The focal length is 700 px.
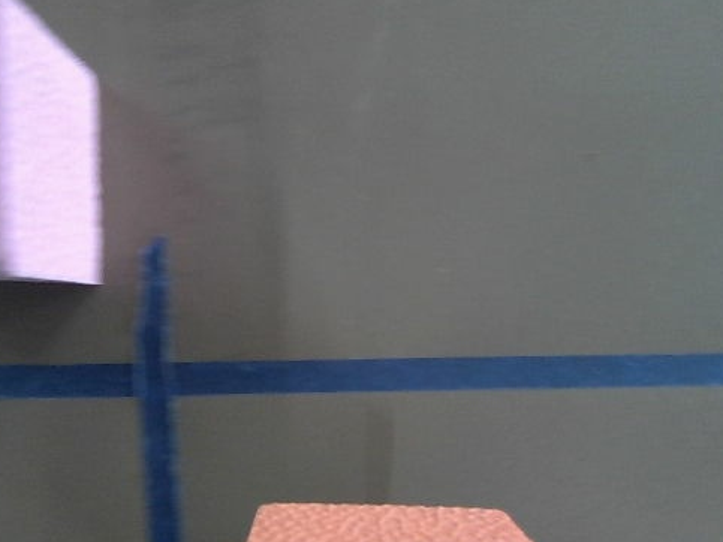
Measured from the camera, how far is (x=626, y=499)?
0.210 metres

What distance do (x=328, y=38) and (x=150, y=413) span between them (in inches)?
4.80

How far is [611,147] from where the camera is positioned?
8.45 inches

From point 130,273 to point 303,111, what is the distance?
6.9cm

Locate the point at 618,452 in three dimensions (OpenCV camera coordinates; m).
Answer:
(0.077, 0.055, 0.210)

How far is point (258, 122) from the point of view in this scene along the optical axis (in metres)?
0.205

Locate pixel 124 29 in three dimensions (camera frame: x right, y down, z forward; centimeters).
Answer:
(-6.9, -7.0, 20.3)

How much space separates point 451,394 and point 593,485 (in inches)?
2.02

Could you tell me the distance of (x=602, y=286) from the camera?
0.696 ft

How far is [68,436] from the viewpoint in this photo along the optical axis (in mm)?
195

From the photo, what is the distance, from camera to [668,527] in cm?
21.1

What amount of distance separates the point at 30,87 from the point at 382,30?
0.334 ft

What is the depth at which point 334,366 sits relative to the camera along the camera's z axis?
20.4cm

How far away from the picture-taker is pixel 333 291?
20.5 cm

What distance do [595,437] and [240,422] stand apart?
0.106 metres

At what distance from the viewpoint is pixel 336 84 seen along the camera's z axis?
20.8 cm

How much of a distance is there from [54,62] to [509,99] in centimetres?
12.7

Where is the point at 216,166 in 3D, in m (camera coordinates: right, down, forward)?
(-0.042, -0.030, 0.204)
